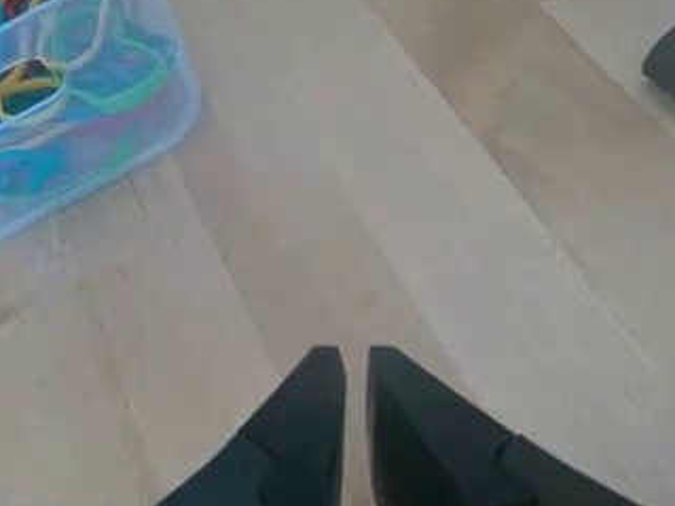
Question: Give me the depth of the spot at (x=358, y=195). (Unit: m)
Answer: About 0.230 metres.

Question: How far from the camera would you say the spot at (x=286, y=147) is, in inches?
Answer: Maybe 9.7 inches.

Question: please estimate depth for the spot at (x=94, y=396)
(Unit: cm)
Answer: Close to 21.4 centimetres.

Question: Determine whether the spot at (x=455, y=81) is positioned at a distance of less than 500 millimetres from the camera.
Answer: yes

